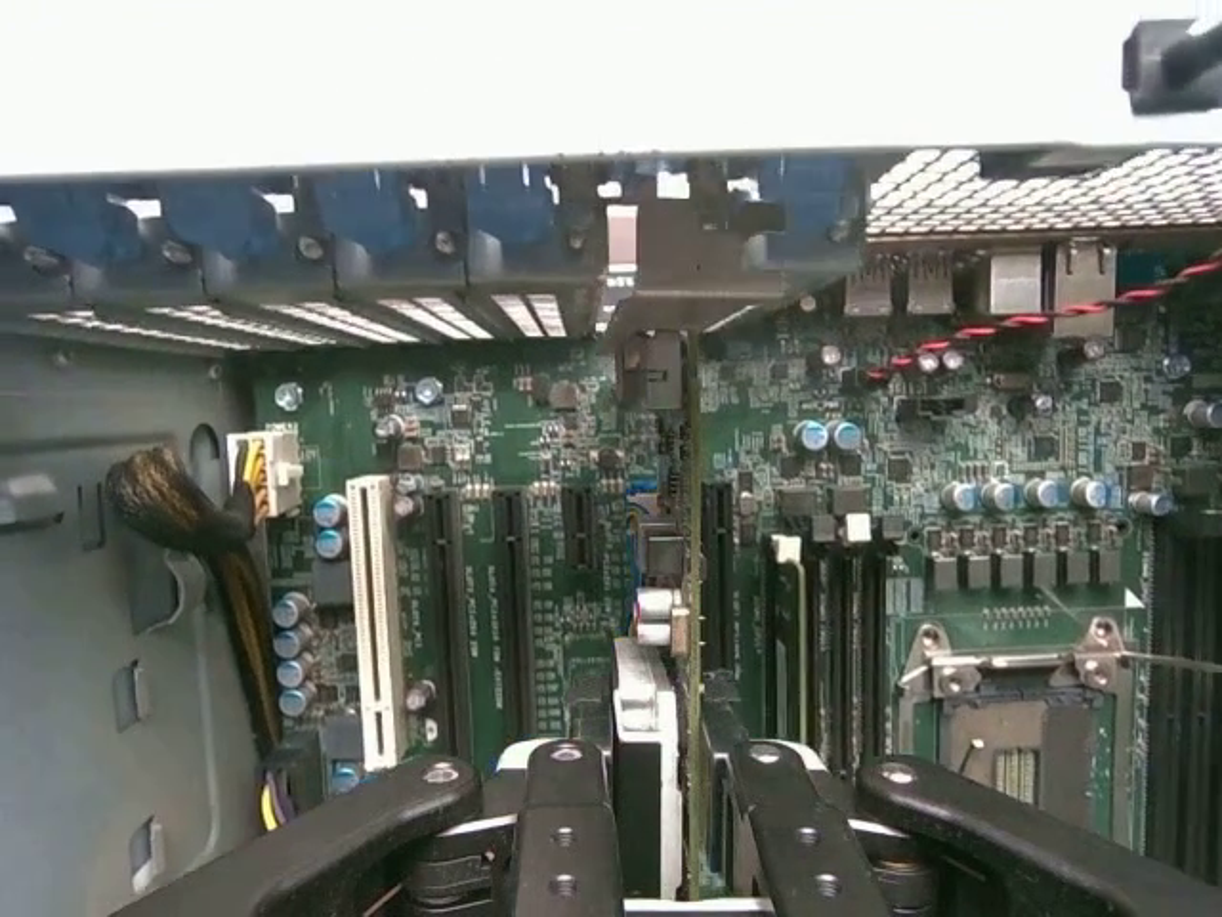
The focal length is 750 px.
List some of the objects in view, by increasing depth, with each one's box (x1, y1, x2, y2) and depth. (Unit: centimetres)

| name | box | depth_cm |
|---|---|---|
| black cable bundle | [105, 441, 281, 755] | 15.7 |
| green computer motherboard | [256, 306, 1222, 848] | 23.3 |

